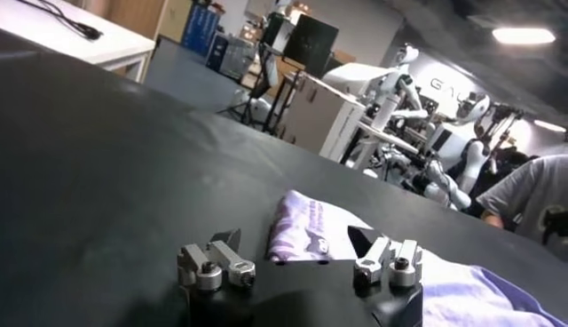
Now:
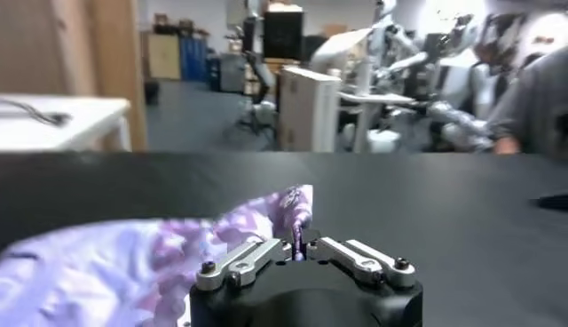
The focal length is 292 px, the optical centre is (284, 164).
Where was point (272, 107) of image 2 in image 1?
[268, 106]
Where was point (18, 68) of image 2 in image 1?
out of view
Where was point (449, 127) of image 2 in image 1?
[434, 187]
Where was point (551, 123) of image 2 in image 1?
[541, 218]
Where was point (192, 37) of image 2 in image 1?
[206, 8]
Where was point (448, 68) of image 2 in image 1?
[450, 134]
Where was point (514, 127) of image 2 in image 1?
[504, 209]
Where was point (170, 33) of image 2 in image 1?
out of view
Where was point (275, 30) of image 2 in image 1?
[306, 36]
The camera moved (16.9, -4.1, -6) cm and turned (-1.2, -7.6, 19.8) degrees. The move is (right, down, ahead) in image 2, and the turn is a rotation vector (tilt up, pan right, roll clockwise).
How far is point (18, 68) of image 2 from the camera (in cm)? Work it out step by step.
In image 1: out of view, so can't triangulate
Depth by eye ≈ 155.3 cm
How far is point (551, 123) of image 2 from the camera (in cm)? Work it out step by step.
In image 1: (541, 218)
Lens distortion: small
Corrected for the turn = (541, 218) rotated by (1.2, 7.6, -19.8) degrees = (621, 109)
Disparity in x = 621 - 551 = 70 px
Pixels from centre = 621 - 284 = 337 px
Depth = (focal length * move right - pixels from centre * move ahead) / disparity = (292 * 16.9 - 337 * (-6)) / 70 = (4934.8 - (-2022)) / 70 = 6956.8 / 70 = 99.4 cm
